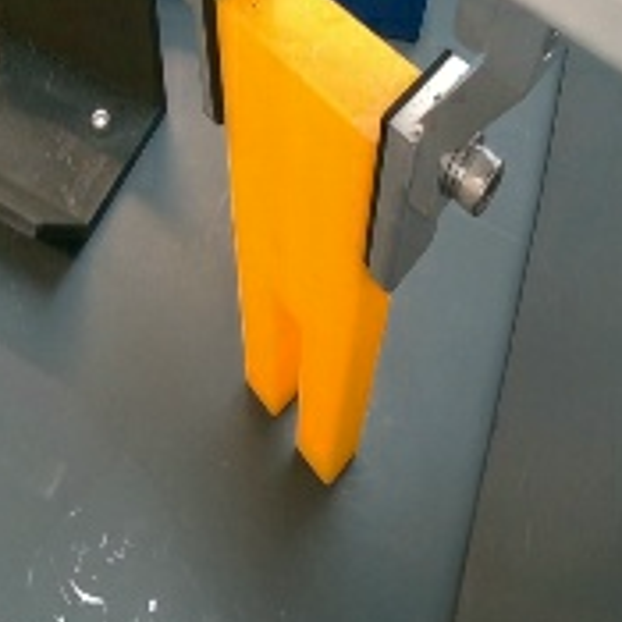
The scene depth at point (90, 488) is 227 mm.
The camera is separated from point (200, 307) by 266 mm.
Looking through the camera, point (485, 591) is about 213 mm away.
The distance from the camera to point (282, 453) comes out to 243 mm.
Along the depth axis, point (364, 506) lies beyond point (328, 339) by 59 mm.
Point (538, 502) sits 217 mm from the camera.
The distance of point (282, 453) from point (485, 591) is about 89 mm.
